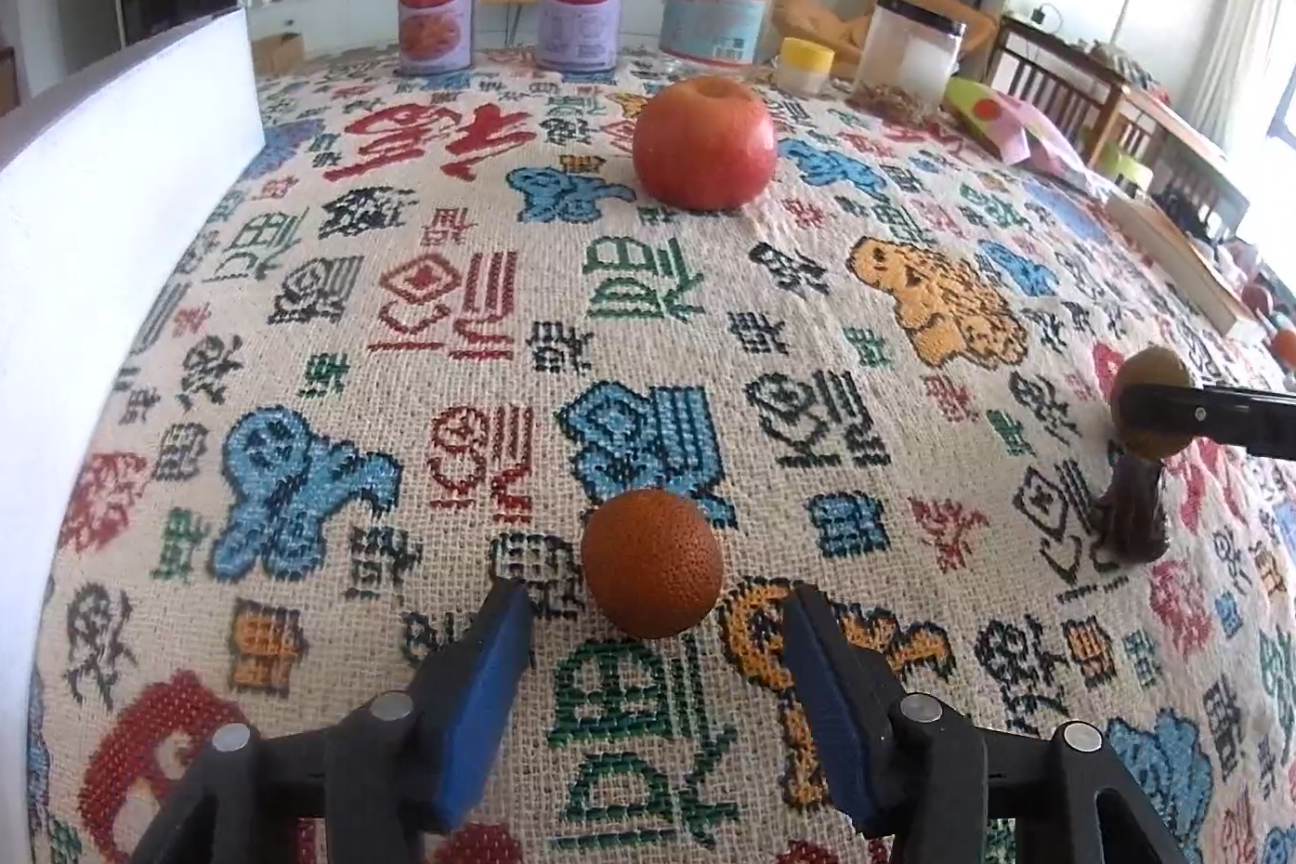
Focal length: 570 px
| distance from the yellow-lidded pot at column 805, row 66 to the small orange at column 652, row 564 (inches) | 18.1 |
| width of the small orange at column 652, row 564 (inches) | 1.1 |
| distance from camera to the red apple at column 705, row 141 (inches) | 8.2 |
